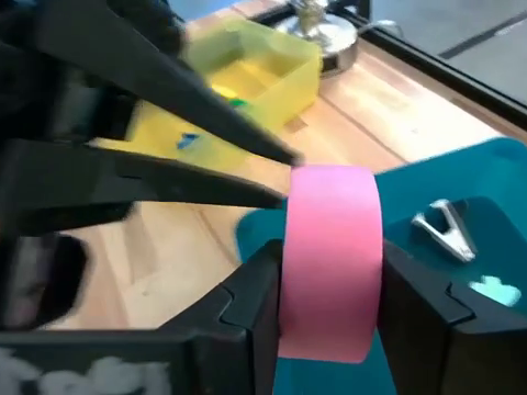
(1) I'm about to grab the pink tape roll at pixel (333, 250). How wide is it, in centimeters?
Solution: about 2.4 cm
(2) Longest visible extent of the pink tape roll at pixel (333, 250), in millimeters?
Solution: about 53 mm
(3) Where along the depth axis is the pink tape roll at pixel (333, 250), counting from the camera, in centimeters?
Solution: about 8.6 cm
